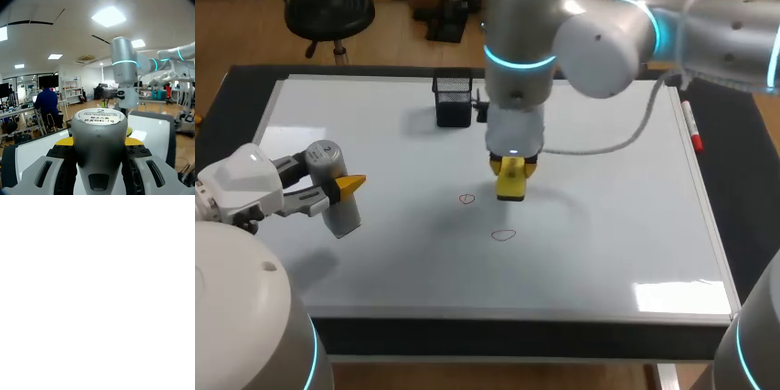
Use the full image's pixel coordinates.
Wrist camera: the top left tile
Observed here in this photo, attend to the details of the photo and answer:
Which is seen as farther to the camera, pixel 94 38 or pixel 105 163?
pixel 94 38

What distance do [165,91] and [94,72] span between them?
5.279 meters

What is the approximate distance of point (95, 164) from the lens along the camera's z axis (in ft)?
0.216

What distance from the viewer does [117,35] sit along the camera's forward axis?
7.201 feet

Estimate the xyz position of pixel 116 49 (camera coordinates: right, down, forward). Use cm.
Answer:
(6.7, -17.9, 28.1)

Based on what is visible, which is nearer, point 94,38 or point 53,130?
point 53,130

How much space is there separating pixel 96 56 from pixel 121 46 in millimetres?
4360

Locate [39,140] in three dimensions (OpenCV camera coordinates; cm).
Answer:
(-36.0, 25.6, 38.7)

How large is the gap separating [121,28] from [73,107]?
158.70 inches

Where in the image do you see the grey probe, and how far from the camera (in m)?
(99,134), 0.064 m

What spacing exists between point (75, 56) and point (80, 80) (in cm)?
182.3

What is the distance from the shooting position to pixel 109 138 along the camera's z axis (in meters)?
0.064

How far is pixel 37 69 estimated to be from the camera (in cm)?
442.1

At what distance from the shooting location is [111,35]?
2.239 metres

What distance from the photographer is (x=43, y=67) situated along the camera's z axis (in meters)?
4.549

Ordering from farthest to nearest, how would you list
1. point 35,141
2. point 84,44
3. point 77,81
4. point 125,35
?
point 77,81 → point 84,44 → point 125,35 → point 35,141

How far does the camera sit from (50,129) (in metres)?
1.743

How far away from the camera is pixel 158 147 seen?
0.883 ft
